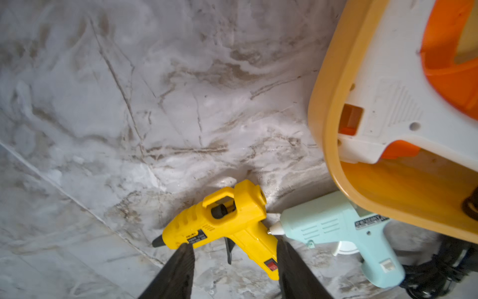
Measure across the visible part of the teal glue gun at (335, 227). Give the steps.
Real span ~ 10.7 cm
Edge pixels: (293, 207), (396, 257)
Span in the image = sqrt((396 - 293)**2 + (257 - 207)**2) = 114 px
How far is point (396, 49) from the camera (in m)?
0.079
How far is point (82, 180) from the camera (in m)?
0.175
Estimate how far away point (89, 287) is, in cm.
23.7
